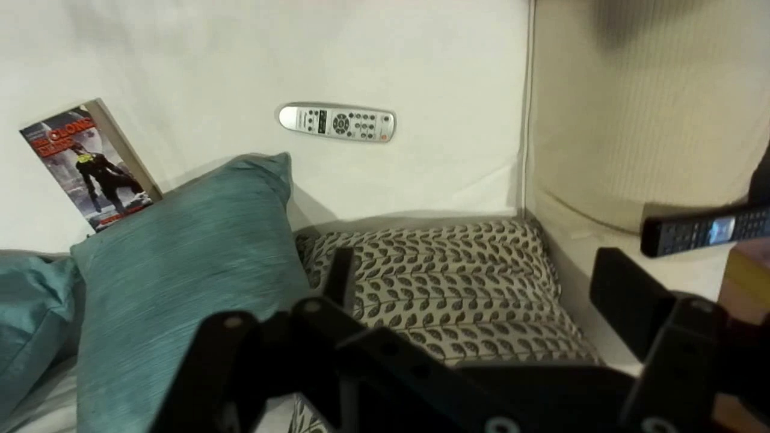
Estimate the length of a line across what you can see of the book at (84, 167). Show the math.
Real size ≈ 11.3 cm
Edges: (59, 184), (127, 140)
Size in pixels = √((127 - 59)² + (184 - 140)²) = 81 px
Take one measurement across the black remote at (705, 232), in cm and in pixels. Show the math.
Real size ≈ 4.1 cm
Edges: (703, 212), (707, 246)
Size in pixels = √((707 - 703)² + (246 - 212)²) = 34 px
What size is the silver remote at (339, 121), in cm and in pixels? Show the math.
Real size ≈ 17.0 cm
Edges: (278, 115), (394, 127)
Size in pixels = √((394 - 278)² + (127 - 115)²) = 117 px
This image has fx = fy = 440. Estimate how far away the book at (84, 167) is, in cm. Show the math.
Depth = focal length · real size / size in pixels = 440 · 11.3 / 81 = 61.4 cm
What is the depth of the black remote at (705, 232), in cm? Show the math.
Depth = focal length · real size / size in pixels = 440 · 4.1 / 34 = 53.1 cm
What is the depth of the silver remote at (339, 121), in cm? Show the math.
Depth = focal length · real size / size in pixels = 440 · 17.0 / 117 = 63.9 cm
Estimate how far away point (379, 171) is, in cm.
69.8
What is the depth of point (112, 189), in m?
0.63
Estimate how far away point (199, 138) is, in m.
0.64
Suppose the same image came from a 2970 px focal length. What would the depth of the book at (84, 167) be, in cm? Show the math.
Depth = focal length · real size / size in pixels = 2970 · 11.3 / 81 = 414.3 cm
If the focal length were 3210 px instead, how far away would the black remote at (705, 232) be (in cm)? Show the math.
Depth = focal length · real size / size in pixels = 3210 · 4.1 / 34 = 387.1 cm
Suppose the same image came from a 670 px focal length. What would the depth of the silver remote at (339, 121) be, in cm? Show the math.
Depth = focal length · real size / size in pixels = 670 · 17.0 / 117 = 97.4 cm
